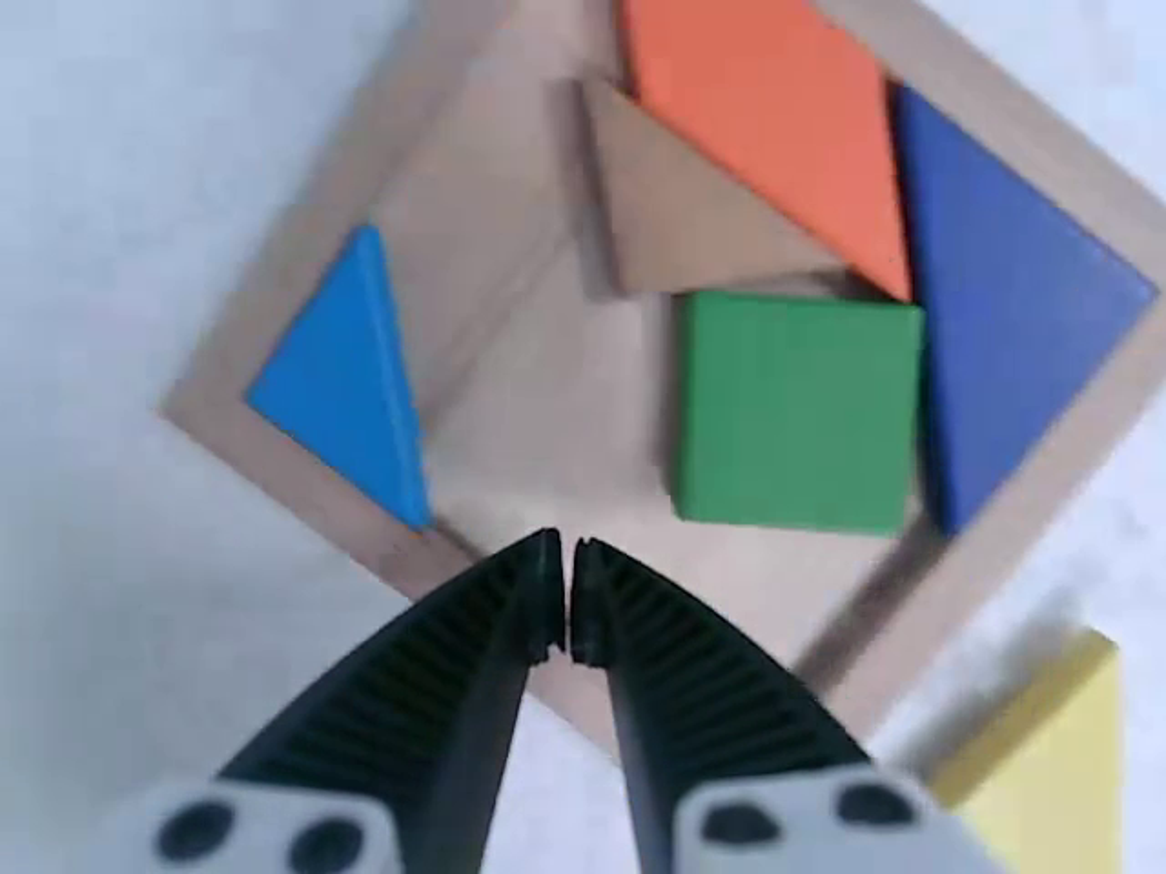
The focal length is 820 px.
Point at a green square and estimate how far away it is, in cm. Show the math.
Position in the image: (797, 410)
Opposite edges: (678, 406), (920, 420)
Apparent size = √((920 − 678)² + (420 − 406)²) = 242 px
True size ≈ 3.7 cm
Distance from the camera = focal length × true size / apparent size = 820 × 3.7 / 242 = 12.5 cm
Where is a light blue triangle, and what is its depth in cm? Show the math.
Position in the image: (348, 374)
Opposite edges: (251, 405), (405, 374)
Apparent size = √((405 − 251)² + (405 − 374)²) = 157 px
True size ≈ 2.5 cm
Distance from the camera = focal length × true size / apparent size = 820 × 2.5 / 157 = 13.1 cm
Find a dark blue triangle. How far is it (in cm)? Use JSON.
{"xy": [1012, 310], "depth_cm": 12.3}
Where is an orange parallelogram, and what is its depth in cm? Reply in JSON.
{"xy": [775, 110], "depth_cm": 12.1}
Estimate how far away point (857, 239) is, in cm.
12.3
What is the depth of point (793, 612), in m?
0.139
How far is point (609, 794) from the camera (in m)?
0.146
